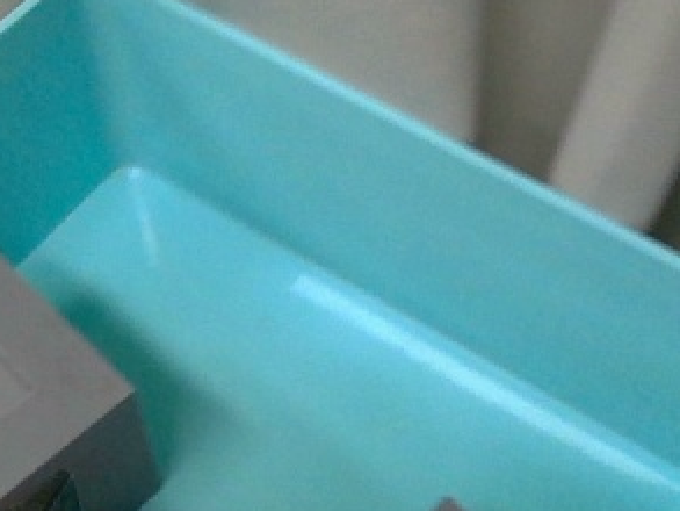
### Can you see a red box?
no

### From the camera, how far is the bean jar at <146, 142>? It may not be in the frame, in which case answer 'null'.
null

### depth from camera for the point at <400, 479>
336 millimeters

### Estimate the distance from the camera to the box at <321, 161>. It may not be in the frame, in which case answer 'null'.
333 millimeters

